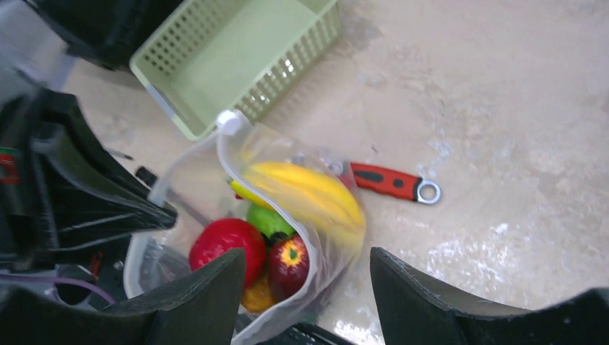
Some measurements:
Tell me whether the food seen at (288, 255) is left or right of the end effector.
left

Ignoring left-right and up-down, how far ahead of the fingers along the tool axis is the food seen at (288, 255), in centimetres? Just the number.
7.2

